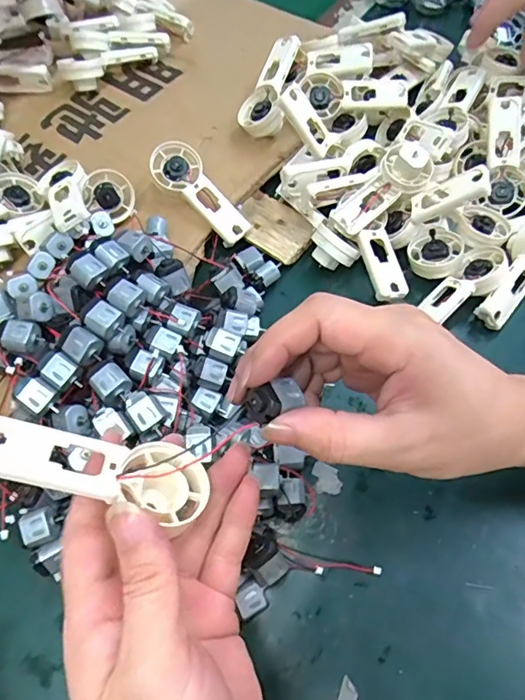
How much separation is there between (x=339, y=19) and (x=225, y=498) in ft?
1.788

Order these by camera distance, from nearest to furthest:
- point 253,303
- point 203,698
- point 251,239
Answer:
point 203,698
point 253,303
point 251,239

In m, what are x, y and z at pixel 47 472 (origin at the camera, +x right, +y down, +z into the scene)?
(-0.084, 0.048, 0.198)

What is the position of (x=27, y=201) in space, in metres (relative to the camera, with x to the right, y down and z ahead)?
(-0.187, -0.118, 0.404)

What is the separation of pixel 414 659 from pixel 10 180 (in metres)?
0.438

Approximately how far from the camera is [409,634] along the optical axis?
291mm

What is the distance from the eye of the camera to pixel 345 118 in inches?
17.40

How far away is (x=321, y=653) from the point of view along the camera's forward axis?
0.945 feet

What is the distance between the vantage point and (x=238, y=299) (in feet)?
1.158

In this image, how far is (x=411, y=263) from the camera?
1.272 ft

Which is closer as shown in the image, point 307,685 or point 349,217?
point 307,685

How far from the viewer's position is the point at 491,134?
1.326 feet

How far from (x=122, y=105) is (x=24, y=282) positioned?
22.3 centimetres

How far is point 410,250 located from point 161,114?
25.7 cm

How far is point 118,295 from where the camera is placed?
31.3 centimetres

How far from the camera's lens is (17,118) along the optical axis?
46.6cm

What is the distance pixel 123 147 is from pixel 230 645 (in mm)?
393

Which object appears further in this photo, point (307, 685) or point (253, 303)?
point (253, 303)

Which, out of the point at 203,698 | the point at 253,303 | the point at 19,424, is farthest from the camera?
the point at 253,303

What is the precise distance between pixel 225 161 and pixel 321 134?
8.4 centimetres

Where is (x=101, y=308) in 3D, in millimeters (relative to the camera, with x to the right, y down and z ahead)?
(-98, -25, 308)

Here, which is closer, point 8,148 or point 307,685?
point 307,685

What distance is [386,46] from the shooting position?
45.2cm
